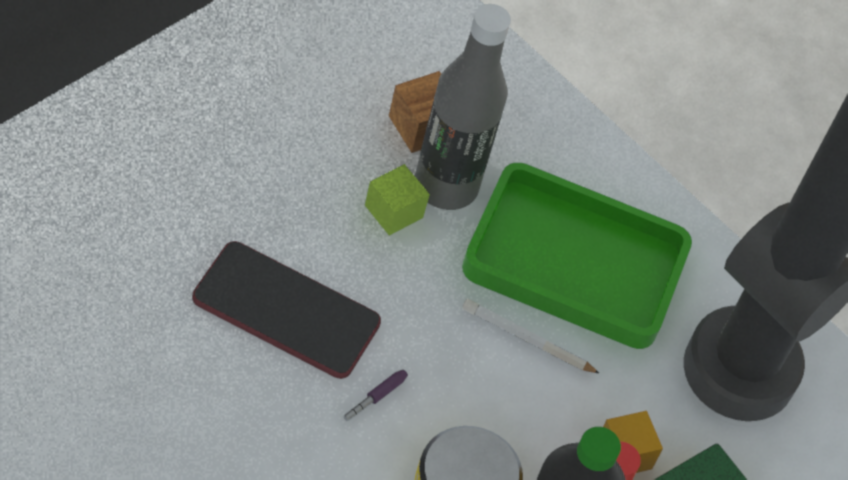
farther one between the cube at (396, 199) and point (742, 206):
point (742, 206)
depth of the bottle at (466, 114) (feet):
5.6
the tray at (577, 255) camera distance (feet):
5.9
